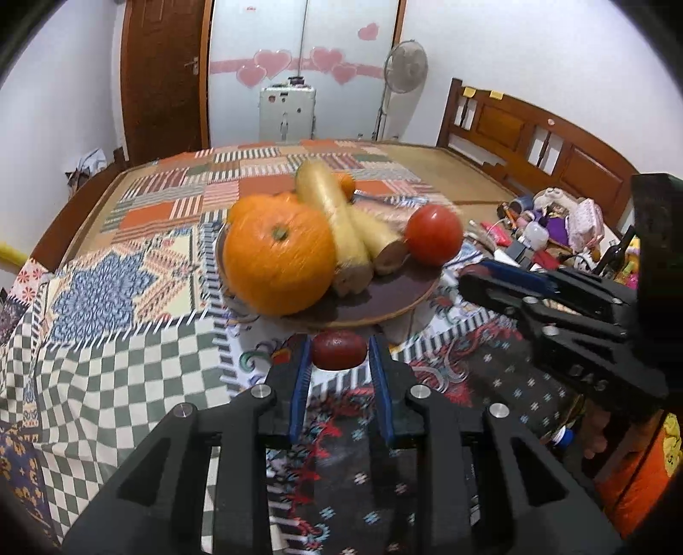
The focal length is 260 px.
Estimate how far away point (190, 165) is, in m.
0.880
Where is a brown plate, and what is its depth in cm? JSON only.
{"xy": [384, 303], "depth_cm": 18.1}
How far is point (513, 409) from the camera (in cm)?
13.8
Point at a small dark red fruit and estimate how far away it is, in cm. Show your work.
Location: (338, 350)
Endpoints: (338, 330), (340, 370)
Size in pixels = √((340 − 338)² + (370 − 330)²) = 40 px
Real size ≈ 1.9 cm
Distance from the camera = focal length × real size ÷ size in pixels = 260 × 1.9 ÷ 40 = 12.3 cm
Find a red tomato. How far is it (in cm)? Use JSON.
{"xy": [433, 235], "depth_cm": 18.2}
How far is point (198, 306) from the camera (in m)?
0.183
